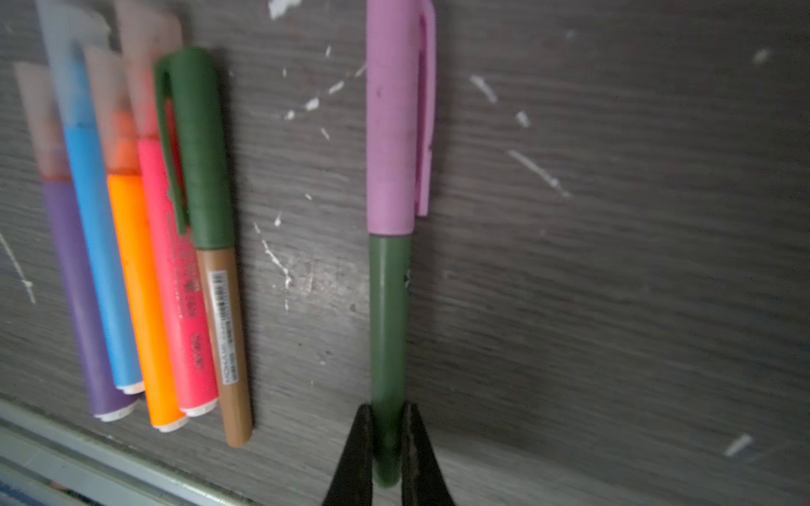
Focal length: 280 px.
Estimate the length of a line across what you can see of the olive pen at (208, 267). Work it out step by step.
Real size ≈ 13.2 cm
Opposite edges: (181, 50), (231, 446)
Size in pixels = √((231 - 181)² + (446 - 50)²) = 399 px
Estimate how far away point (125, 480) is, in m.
0.154
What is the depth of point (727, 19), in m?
0.065
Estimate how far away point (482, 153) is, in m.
0.081
